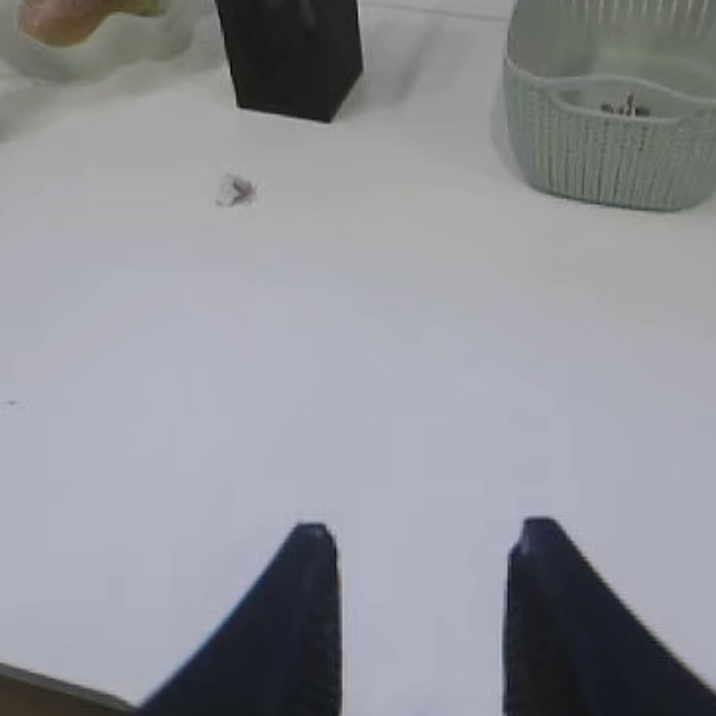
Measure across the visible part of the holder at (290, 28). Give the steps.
Physical size ≈ 9.1 cm
Opposite edges: (223, 31), (356, 18)
Size in the image = √((356 − 223)² + (31 − 18)²) = 134 px
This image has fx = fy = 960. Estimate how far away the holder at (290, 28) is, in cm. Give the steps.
Depth = focal length × physical size / size in the image = 960 × 9.1 / 134 = 65.2 cm
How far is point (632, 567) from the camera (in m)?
0.435
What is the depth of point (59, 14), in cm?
70.5
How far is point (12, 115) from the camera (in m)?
0.687
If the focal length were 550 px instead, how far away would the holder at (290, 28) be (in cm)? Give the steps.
Depth = focal length × physical size / size in the image = 550 × 9.1 / 134 = 37.4 cm
